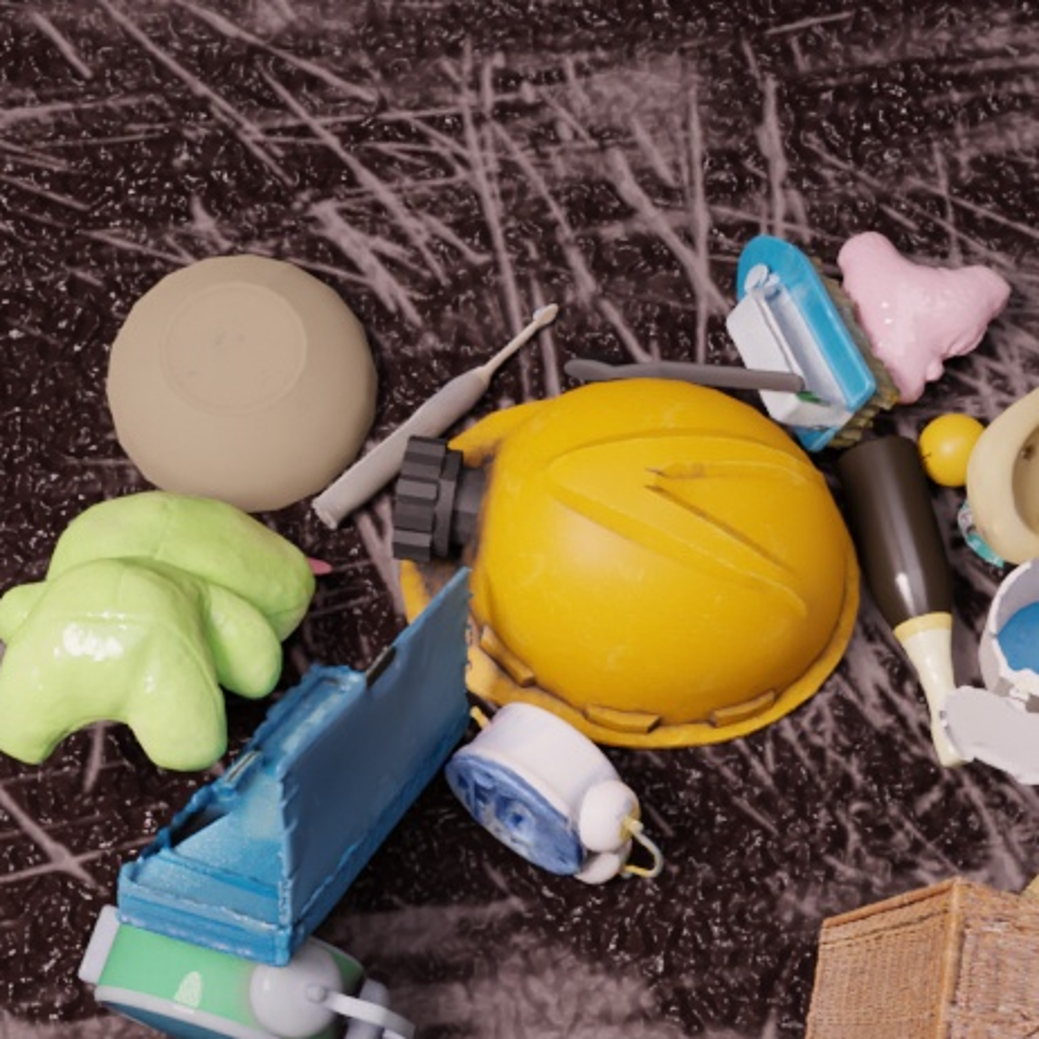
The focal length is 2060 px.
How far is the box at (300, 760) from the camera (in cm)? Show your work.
Edges: (466, 571), (139, 926)
True size across the line of sight ≈ 23.3 cm
Size in the image = √((466 − 139)² + (926 − 571)²) = 483 px
Depth = focal length × true size ÷ size in the image = 2060 × 23.3 ÷ 483 = 99.4 cm
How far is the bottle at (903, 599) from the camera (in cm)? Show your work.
Edges: (870, 435), (955, 766)
True size across the line of sight ≈ 18.6 cm
Size in the image = √((955 − 870)² + (766 − 435)²) = 342 px
Depth = focal length × true size ÷ size in the image = 2060 × 18.6 ÷ 342 = 112.0 cm
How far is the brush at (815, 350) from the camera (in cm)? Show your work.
Edges: (742, 248), (860, 437)
True size across the line of sight ≈ 12.3 cm
Size in the image = √((860 − 742)² + (437 − 248)²) = 223 px
Depth = focal length × true size ÷ size in the image = 2060 × 12.3 ÷ 223 = 113.6 cm
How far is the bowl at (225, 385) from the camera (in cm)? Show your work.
Edges: (105, 383), (377, 383)
True size across the line of sight ≈ 15.1 cm
Size in the image = 377 − 105 = 272 px
Depth = focal length × true size ÷ size in the image = 2060 × 15.1 ÷ 272 = 114.4 cm
